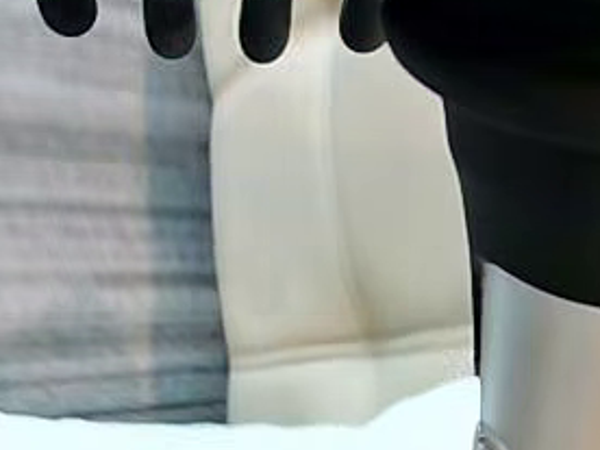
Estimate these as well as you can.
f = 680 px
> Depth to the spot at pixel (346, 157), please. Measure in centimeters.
Around 39.6 centimeters
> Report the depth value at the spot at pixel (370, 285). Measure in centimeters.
Around 38.0 centimeters
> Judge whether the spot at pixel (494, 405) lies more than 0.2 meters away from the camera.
No
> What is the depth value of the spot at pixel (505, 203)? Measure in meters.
Around 0.065 meters
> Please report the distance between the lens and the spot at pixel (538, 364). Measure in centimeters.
Around 7.2 centimeters
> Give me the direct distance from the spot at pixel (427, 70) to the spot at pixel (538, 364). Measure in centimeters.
Around 3.2 centimeters
